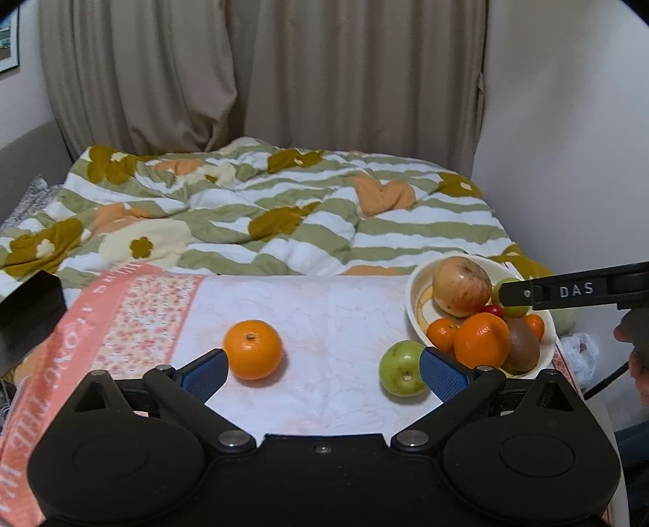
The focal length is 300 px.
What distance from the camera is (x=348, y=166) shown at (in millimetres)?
1055

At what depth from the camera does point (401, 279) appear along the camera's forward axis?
406 millimetres

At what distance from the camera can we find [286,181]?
98.0 cm

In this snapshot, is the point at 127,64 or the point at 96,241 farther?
the point at 127,64

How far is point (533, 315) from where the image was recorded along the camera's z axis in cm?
30.3

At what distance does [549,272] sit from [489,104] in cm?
90.8

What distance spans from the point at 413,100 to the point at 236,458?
1.511 meters

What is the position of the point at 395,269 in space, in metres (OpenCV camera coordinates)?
(0.153, -0.028, 0.637)

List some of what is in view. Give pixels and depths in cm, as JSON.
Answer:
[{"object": "bowl", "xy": [417, 283], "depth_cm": 35.7}, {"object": "striped floral quilt", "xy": [243, 211], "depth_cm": 83.1}, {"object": "loose green apple", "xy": [401, 372], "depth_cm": 25.3}]

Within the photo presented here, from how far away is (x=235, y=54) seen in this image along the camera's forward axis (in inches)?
38.86

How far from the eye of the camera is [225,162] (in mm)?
1103

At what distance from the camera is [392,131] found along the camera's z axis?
51.63 inches

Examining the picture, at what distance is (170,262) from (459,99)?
4.521 feet

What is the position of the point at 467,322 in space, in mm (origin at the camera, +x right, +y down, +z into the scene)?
(138, 38, 267)

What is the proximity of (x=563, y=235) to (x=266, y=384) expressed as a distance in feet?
3.063

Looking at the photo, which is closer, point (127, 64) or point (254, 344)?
point (254, 344)

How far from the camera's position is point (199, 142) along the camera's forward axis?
1.246 meters

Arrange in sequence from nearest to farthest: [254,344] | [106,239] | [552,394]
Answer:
[552,394]
[254,344]
[106,239]
